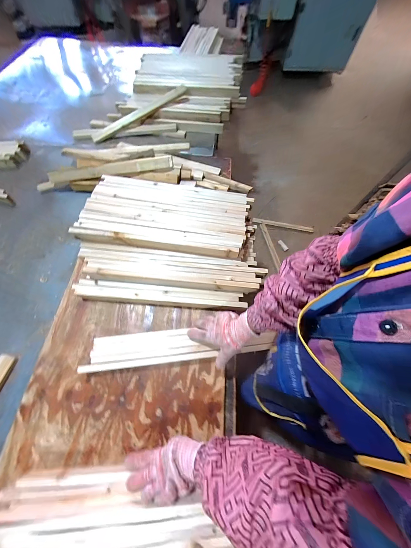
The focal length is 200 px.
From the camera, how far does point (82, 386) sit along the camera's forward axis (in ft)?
1.675

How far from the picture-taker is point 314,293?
1.109ft

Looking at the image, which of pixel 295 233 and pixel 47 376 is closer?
pixel 47 376

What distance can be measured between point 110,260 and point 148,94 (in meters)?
1.107

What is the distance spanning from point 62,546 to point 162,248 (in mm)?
616

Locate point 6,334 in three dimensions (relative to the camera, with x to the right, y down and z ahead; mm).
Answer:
(-579, 177, 572)

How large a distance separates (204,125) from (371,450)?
121.6 cm

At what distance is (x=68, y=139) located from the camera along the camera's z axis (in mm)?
1001

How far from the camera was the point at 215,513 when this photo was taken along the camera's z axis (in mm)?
257

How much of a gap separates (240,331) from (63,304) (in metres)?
0.532

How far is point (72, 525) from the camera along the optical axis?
35.7 centimetres

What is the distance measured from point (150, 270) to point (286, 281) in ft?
1.210

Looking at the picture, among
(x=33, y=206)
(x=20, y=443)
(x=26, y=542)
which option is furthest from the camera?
(x=33, y=206)

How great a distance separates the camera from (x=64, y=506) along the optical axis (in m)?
0.382

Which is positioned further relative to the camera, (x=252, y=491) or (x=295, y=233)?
(x=295, y=233)

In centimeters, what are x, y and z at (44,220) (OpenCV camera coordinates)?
(-60.5, -20.1, 73.8)

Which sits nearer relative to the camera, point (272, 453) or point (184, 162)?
point (272, 453)

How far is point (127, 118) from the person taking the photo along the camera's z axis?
1.027 metres

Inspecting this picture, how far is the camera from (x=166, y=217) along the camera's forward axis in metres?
0.596

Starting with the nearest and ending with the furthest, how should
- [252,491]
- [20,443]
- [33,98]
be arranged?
[252,491]
[20,443]
[33,98]

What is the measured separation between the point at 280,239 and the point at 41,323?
4.917ft

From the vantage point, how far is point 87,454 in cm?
45.2

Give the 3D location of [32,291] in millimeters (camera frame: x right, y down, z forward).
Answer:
(-554, 56, 630)
